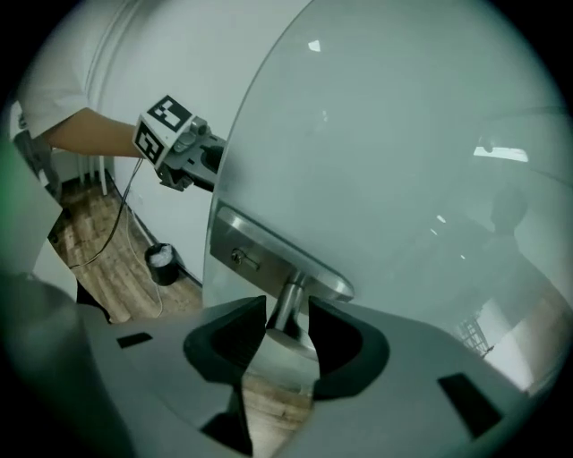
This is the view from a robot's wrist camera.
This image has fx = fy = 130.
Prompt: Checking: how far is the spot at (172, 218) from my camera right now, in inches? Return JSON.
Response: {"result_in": 28.2}

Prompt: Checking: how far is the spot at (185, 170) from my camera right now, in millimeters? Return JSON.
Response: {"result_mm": 161}

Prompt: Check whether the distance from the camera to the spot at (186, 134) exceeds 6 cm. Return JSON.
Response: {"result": true}

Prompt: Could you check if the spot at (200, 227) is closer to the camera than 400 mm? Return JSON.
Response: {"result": false}

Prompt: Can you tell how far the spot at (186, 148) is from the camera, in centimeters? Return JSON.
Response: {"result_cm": 15.4}

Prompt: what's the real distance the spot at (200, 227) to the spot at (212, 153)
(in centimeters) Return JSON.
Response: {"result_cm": 61.4}

